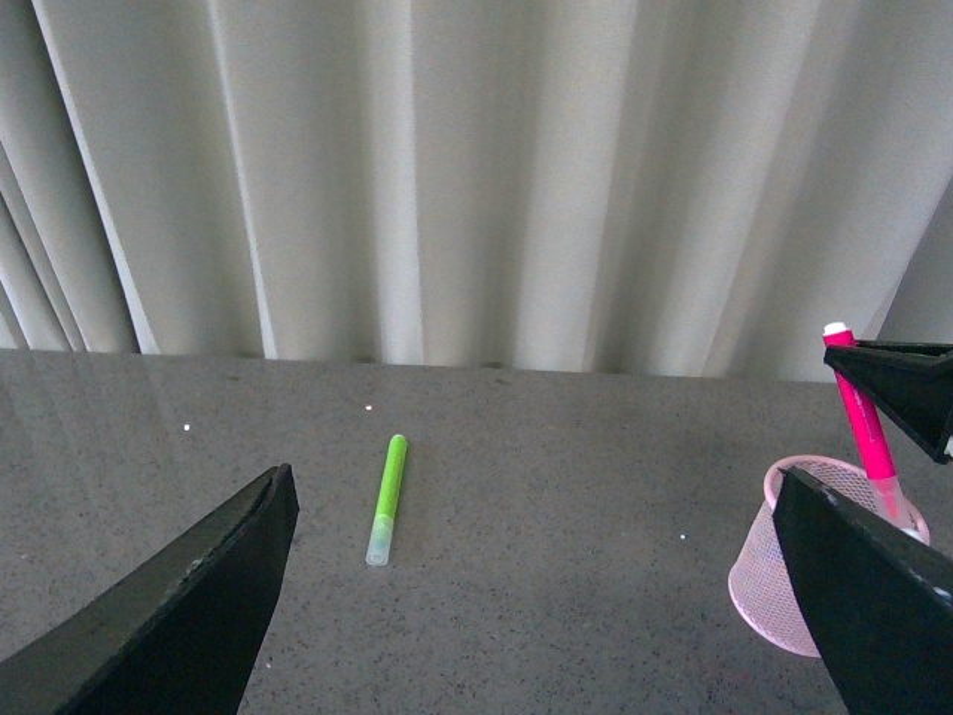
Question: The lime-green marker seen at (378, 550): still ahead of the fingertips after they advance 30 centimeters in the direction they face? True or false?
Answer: False

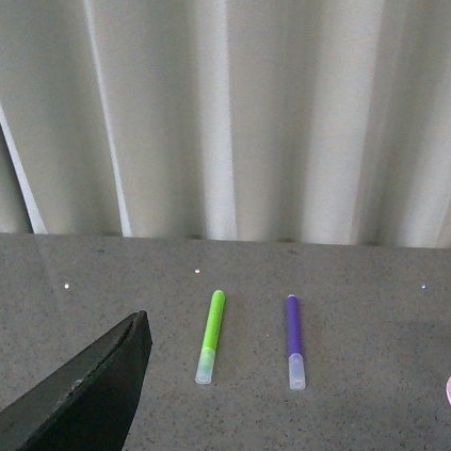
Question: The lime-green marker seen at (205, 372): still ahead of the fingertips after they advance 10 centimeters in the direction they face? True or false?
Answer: True

